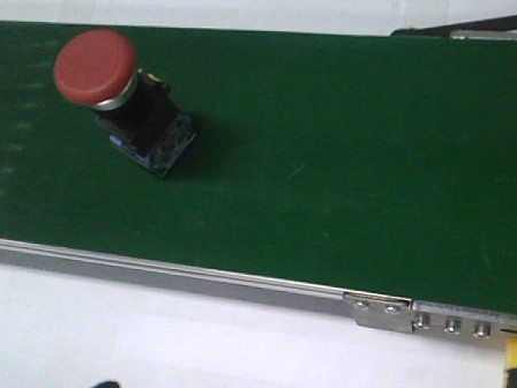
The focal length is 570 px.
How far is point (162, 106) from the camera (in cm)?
28.8
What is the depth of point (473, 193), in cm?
28.3
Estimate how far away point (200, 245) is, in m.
0.30
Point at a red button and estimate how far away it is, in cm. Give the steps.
Location: (96, 64)
Opposite edges: (54, 80), (135, 53)
Span in pixels = √((135 - 54)² + (80 - 53)²) = 85 px
True span ≈ 3.8 cm
Depth = focal length × true span / span in pixels = 570 × 3.8 / 85 = 25.5 cm
